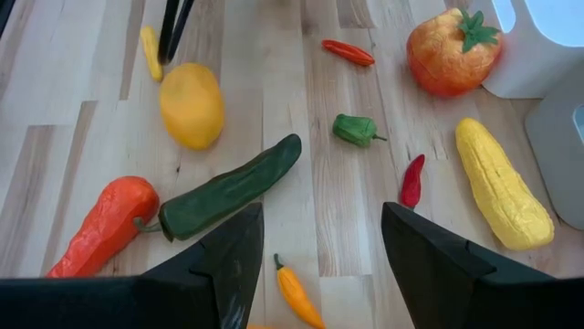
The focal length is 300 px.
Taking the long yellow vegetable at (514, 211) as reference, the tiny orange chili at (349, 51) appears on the left side in the photo.
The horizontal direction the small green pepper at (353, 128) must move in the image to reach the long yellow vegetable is right.
